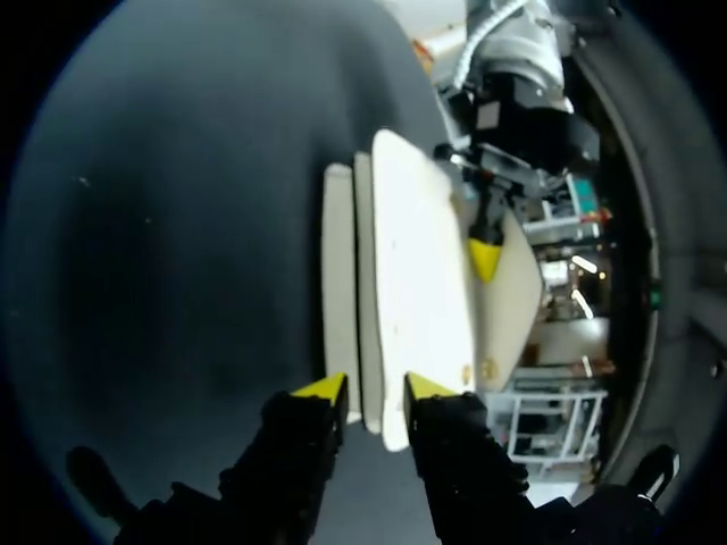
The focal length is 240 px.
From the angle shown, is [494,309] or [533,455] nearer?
[494,309]

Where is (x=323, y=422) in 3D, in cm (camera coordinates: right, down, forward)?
(-1.7, 4.5, 6.7)

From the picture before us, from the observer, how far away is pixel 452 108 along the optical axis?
9.502 feet

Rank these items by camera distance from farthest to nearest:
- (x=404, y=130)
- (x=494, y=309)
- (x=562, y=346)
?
(x=562, y=346) → (x=404, y=130) → (x=494, y=309)

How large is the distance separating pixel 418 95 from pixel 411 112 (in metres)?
0.102

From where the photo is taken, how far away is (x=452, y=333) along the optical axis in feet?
0.588

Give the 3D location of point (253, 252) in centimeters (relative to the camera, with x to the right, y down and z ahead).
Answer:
(-6.9, -1.7, 12.5)

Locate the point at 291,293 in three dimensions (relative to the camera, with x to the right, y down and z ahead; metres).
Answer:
(-0.052, 0.006, 0.142)

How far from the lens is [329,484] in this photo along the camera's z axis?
0.138m

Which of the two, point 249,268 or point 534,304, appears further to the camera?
point 534,304

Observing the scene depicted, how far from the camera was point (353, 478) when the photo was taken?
157mm

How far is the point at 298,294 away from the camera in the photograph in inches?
5.76

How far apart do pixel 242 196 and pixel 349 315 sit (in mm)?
96

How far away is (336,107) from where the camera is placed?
0.187 m

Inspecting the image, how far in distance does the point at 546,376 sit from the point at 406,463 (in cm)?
345.2

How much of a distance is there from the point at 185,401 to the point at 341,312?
0.344 ft

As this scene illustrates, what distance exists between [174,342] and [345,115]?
234 millimetres

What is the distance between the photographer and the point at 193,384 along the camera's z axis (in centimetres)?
8.8

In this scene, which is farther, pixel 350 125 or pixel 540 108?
pixel 350 125

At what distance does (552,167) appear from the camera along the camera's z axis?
130mm

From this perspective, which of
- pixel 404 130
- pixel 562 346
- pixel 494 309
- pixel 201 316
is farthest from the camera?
pixel 562 346

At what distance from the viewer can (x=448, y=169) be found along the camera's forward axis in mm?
375

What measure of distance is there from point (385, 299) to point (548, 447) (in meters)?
4.283
